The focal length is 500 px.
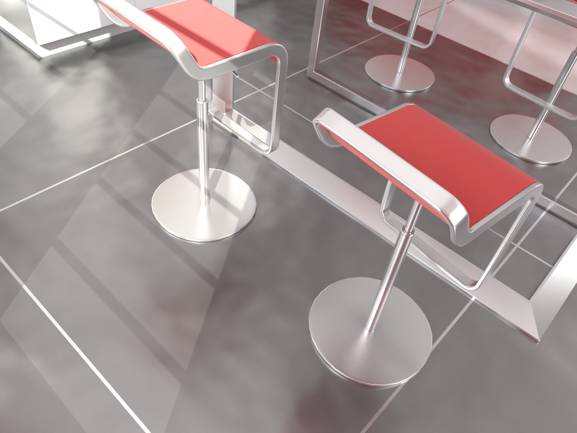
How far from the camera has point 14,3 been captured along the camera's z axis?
2.56 m

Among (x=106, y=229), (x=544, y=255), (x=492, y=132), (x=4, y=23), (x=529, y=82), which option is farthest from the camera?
(x=529, y=82)

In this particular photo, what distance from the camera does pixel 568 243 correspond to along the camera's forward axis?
6.86ft

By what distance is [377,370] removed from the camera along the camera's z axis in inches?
62.1

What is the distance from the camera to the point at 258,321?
1673 mm

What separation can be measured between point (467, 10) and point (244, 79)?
2.06m

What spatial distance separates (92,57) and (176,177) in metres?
1.13

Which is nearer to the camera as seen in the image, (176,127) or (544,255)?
(544,255)

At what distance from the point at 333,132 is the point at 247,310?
85cm

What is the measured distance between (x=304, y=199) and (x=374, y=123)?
90 centimetres

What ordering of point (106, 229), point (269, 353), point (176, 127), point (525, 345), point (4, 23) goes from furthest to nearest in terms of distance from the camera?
point (4, 23) > point (176, 127) > point (106, 229) > point (525, 345) > point (269, 353)

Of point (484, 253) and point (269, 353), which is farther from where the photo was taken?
point (484, 253)

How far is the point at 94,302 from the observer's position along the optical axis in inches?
65.4

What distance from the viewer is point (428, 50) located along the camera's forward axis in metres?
3.24

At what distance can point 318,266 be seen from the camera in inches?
73.5

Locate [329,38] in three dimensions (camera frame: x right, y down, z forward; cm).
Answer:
(26, -115, 322)

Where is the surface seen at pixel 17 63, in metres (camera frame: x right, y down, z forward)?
(-1.43, -0.80, 2.64)

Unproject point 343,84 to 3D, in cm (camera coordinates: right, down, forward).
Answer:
(30, -73, 277)

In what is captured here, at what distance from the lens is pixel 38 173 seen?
6.78 feet

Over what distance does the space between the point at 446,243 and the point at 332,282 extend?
53cm

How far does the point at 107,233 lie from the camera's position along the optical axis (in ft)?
6.16

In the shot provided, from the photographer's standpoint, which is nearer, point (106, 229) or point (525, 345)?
point (525, 345)

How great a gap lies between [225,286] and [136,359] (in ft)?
1.26
